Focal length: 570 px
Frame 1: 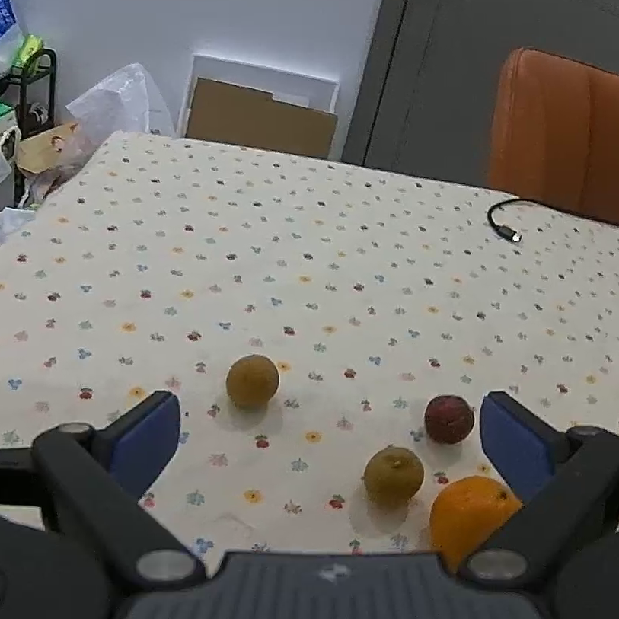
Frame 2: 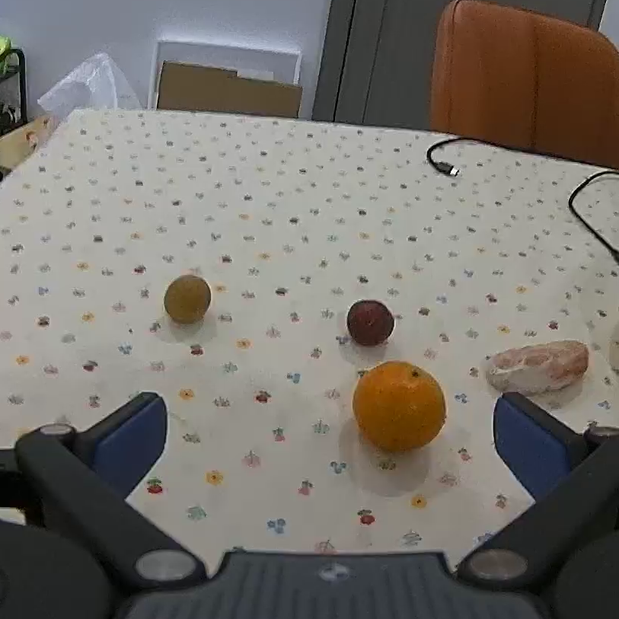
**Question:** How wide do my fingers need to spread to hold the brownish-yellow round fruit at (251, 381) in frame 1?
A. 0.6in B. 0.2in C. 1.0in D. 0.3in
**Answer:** C

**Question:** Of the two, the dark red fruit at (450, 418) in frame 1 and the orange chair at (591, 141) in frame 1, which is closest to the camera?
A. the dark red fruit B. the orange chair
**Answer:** A

